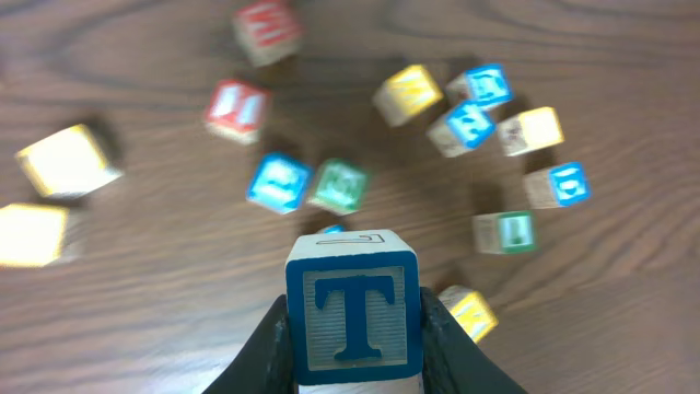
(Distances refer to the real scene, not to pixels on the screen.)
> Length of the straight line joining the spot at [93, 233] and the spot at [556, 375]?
around 37.1 cm
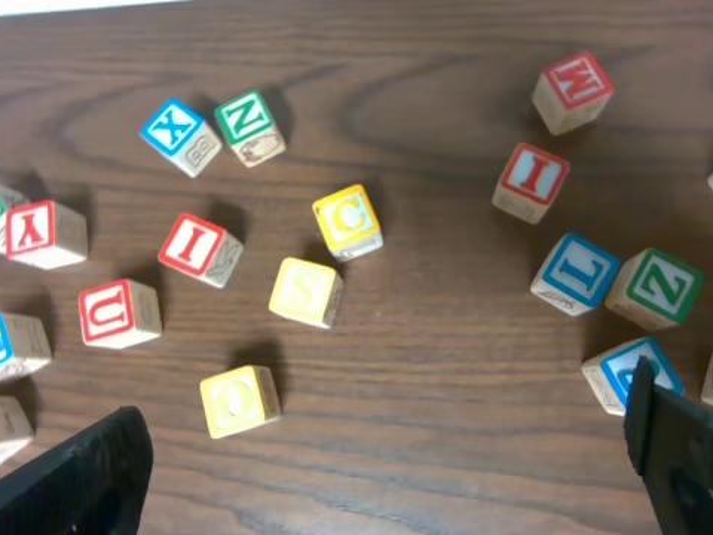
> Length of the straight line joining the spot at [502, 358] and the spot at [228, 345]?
around 15.8 cm
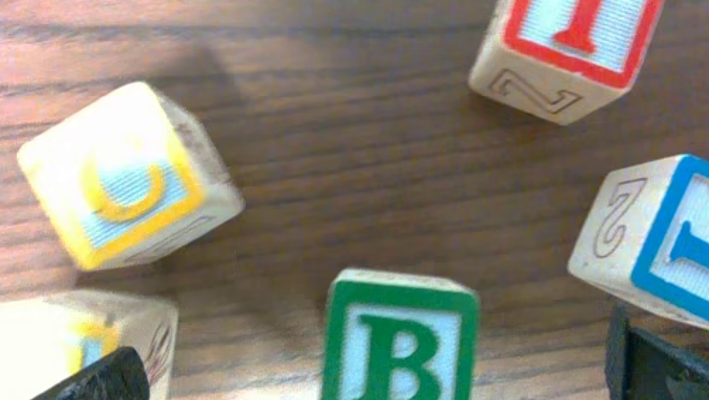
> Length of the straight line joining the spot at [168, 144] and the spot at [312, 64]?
around 4.9 cm
